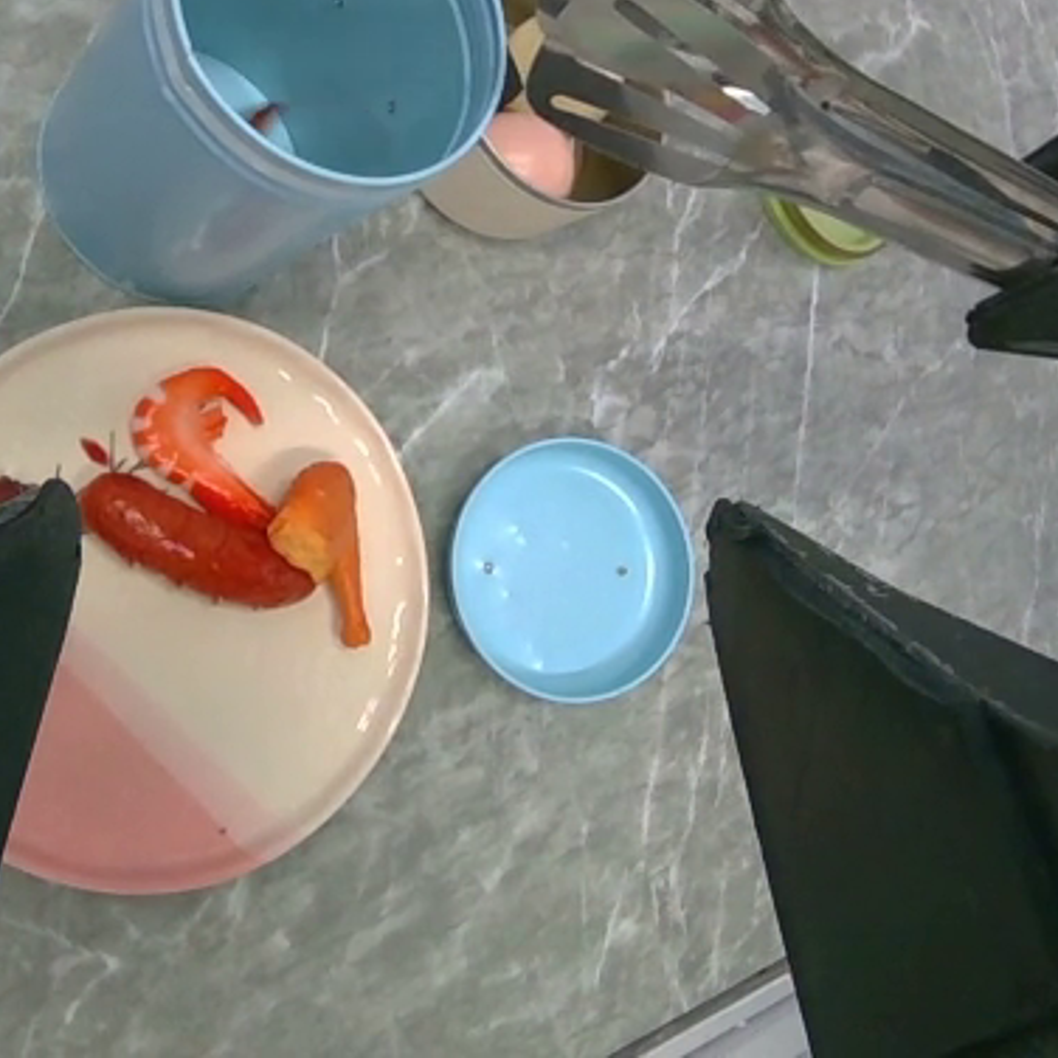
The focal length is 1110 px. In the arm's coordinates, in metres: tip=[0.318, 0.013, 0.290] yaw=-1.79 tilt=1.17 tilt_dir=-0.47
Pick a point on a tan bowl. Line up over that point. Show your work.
Tan bowl: pixel (482, 198)
Where the gripper would land: (11, 581)
Gap right in the image ≈ 0.170 m
Gap up in the image ≈ 0.167 m
Image right, in the arm's axes = (cos(yaw), sin(yaw)) = (cos(-1.79), sin(-1.79)) = (-0.217, -0.976)
Image up, in the arm's axes = (-sin(yaw), cos(yaw)) = (0.976, -0.217)
Move = gap right × image right + gap up × image up = 0.170 × (-0.217, -0.976) + 0.167 × (0.976, -0.217) = (0.126, -0.202) m
Goal = tip + move = (0.318, 0.013) + (0.126, -0.202) = (0.444, -0.189) m
Distance to move = √(0.126² + (-0.202)²) = 0.238 m
Already lined up (within 0.02 m)? 0.238 ≥ 0.02, so no
